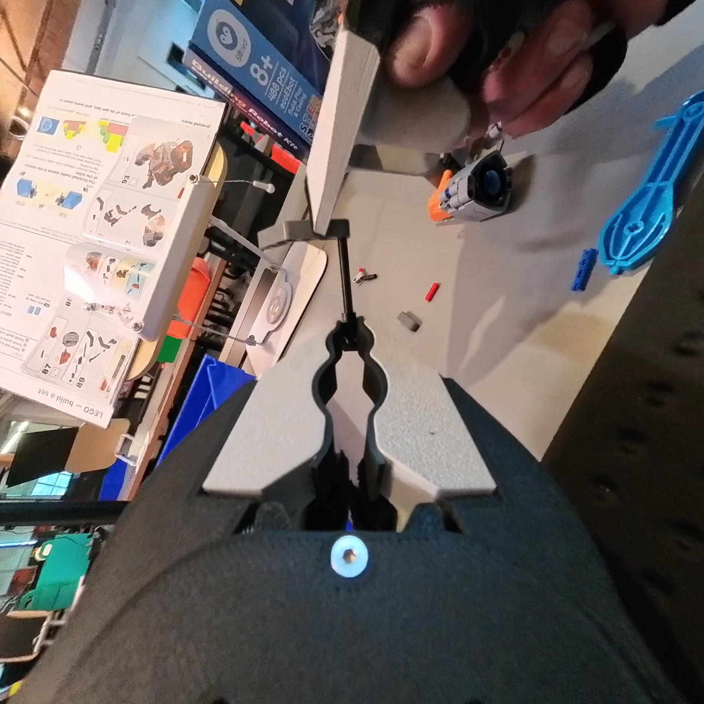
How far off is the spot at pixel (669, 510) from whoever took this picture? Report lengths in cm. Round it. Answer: 11 centimetres.
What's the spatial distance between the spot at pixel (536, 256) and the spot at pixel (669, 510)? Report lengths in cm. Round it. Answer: 15 centimetres.
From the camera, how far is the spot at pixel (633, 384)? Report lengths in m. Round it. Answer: 0.12 metres.
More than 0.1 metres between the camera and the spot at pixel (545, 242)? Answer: Yes.
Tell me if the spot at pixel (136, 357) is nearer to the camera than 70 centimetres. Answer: Yes.
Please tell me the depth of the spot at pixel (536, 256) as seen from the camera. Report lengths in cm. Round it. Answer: 19 centimetres.
